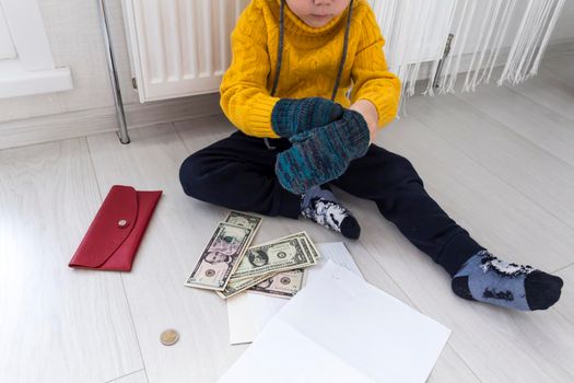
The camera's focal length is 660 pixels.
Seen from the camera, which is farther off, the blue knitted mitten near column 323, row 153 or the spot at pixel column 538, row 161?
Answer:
the spot at pixel column 538, row 161
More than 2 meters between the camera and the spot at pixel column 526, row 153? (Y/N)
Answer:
N
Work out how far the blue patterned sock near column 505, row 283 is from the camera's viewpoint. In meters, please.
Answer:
0.938 meters
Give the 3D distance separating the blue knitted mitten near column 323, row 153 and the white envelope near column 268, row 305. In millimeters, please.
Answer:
232 millimeters
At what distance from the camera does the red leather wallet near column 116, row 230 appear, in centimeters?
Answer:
104.3 centimeters
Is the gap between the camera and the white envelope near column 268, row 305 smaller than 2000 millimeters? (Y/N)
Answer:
Y
